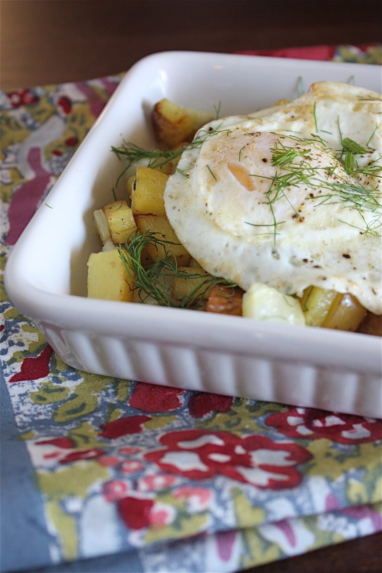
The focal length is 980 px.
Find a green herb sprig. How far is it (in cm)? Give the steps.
Position in the image: (163, 273)
Edges: (118, 246), (204, 303)
Span in pixels = sqrt((204 - 118)^2 + (303 - 246)^2) = 103 px
Actual span ≈ 3.9 cm
Distance = focal length * actual span / span in pixels = 980 * 3.9 / 103 = 37.1 cm
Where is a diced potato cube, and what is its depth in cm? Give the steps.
Position in the image: (177, 122)
Edges: (153, 123), (213, 118)
Span in pixels = sqrt((213 - 153)^2 + (123 - 118)^2) = 60 px
Actual span ≈ 2.7 cm
Distance = focal length * actual span / span in pixels = 980 * 2.7 / 60 = 44.1 cm
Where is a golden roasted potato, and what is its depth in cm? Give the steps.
Position in the image: (331, 309)
Edges: (300, 300), (363, 318)
Span in pixels = sqrt((363 - 300)^2 + (318 - 300)^2) = 66 px
Actual span ≈ 2.2 cm
Distance = focal length * actual span / span in pixels = 980 * 2.2 / 66 = 32.7 cm
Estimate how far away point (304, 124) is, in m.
0.398
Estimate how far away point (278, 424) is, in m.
0.343
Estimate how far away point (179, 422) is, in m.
0.345
